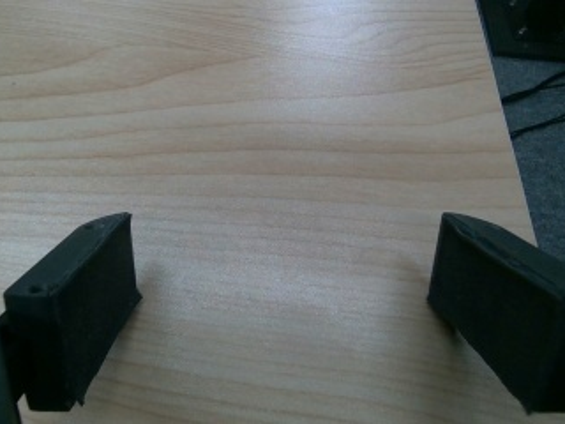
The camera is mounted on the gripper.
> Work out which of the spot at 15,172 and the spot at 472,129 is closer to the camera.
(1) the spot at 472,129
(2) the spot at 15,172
(2)
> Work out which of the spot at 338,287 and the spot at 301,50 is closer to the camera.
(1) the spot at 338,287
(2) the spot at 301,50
(1)
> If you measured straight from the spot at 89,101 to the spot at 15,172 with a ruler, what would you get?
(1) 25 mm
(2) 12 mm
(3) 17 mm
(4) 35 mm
(4)
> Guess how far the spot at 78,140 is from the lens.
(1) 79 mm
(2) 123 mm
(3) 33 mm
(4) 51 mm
(2)
